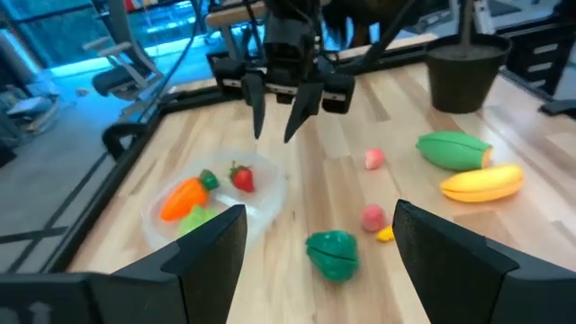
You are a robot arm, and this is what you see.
Prompt: First claim: the dark green toy pepper at (330, 246) is nearer the camera than the small red strawberry at (240, 172). Second claim: the small red strawberry at (240, 172) is nearer the camera than the dark green toy pepper at (330, 246). Which is false, the first claim or the second claim? Return JSON.
Response: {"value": "the second claim"}

Prompt: In Hebrew reading order, which of the small red strawberry at (240, 172) or the dark green toy pepper at (330, 246) would be read first? Return JSON.
Response: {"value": "the dark green toy pepper"}

Prompt: Imagine walking toward the camera from a point far beyond both objects along its line of sight. Which would you reach first, the small red strawberry at (240, 172) or the dark green toy pepper at (330, 246)? Return JSON.
Response: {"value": "the small red strawberry"}

Prompt: Which is nearer the right edge of the frame, the dark green toy pepper at (330, 246) or the small red strawberry at (240, 172)? Return JSON.
Response: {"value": "the dark green toy pepper"}

